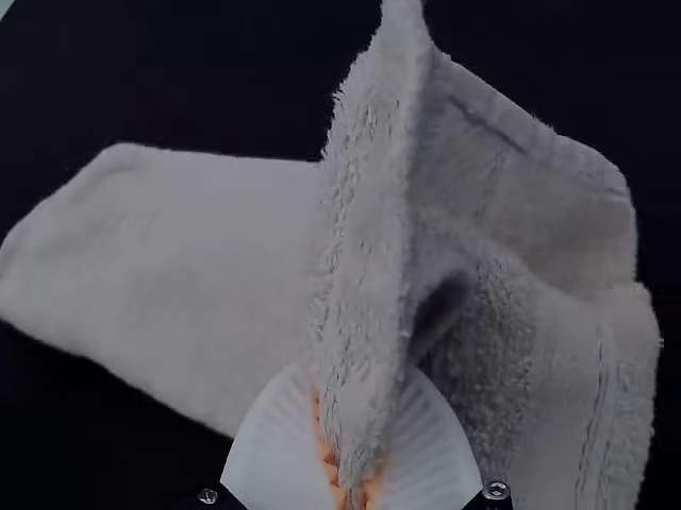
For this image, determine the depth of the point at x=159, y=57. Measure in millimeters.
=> 353 millimeters
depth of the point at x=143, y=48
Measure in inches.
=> 14.4 inches
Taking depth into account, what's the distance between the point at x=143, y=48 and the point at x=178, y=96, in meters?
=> 0.080 meters
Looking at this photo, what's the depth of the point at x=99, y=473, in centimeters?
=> 24.7 centimeters
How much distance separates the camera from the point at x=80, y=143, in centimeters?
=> 34.8 centimeters
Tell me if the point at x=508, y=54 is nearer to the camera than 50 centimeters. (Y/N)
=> Y
